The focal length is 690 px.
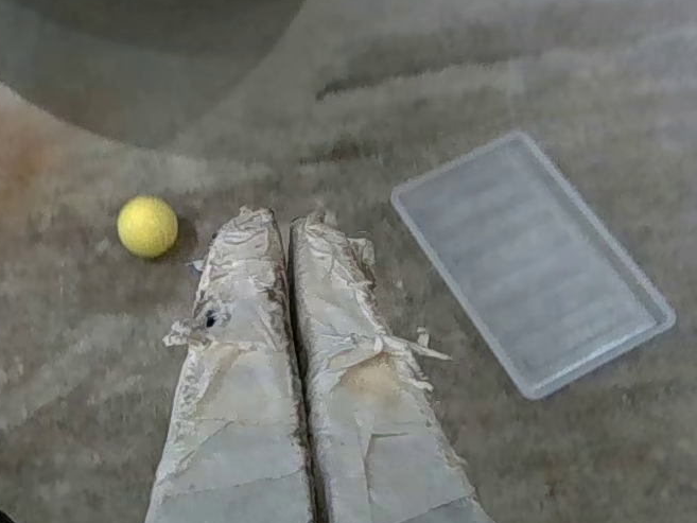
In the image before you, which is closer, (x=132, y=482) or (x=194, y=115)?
(x=132, y=482)

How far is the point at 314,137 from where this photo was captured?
2.725 ft

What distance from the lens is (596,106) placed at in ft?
2.885

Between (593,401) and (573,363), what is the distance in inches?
1.62

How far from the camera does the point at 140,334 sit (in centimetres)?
71.1

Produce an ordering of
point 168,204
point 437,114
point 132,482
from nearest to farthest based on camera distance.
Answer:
point 132,482 < point 168,204 < point 437,114

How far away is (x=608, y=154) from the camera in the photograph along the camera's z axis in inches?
33.55

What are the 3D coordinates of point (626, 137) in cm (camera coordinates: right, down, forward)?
(31.5, -14.3, 86.4)

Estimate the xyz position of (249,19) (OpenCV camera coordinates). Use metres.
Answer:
(-0.134, -0.321, 0.901)

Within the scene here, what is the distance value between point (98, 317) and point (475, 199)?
0.445 metres

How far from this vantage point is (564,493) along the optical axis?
0.685 meters

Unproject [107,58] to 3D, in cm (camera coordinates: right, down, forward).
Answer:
(-31.7, -26.7, 85.9)

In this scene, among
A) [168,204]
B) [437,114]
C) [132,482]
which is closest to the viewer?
[132,482]

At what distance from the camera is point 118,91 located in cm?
83.9

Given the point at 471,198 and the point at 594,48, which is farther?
the point at 594,48

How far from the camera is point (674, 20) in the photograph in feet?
3.105

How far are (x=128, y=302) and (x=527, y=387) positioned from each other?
426 mm

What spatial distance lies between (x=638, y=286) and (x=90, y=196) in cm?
61.3

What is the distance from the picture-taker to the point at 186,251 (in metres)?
0.754

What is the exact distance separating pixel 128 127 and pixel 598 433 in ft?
2.039

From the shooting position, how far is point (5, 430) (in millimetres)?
656

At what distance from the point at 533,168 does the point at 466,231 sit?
0.117 metres

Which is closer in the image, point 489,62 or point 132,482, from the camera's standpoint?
point 132,482
